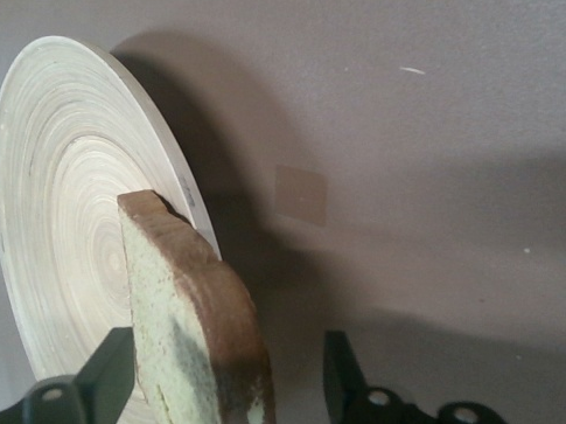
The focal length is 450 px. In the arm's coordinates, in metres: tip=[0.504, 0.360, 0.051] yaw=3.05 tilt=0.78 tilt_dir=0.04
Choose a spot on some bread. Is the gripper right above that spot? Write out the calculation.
Bread: pixel (202, 355)
Spot straight below the gripper: (231, 352)
Offset right in the picture ≈ 0.008 m, ignoring height (the point only appears left of the landing spot because of the viewpoint)
Offset up in the picture ≈ 0.011 m
Picture right, in the arm's axes = (cos(yaw), sin(yaw)) = (cos(3.05), sin(3.05)) = (-0.996, 0.091)
Picture up, in the arm's axes = (-sin(yaw), cos(yaw)) = (-0.091, -0.996)
Move = offset right · picture right + offset up · picture up = 0.008 · (-0.996, 0.091) + 0.011 · (-0.091, -0.996) = (-0.009, -0.010) m
New position = tip + move = (0.504, 0.360) + (-0.009, -0.010) = (0.495, 0.350) m
Length of the move = √((-0.009)² + (-0.010)²) = 0.013 m
Lined up (within 0.02 m)? 0.013 < 0.02, so yes
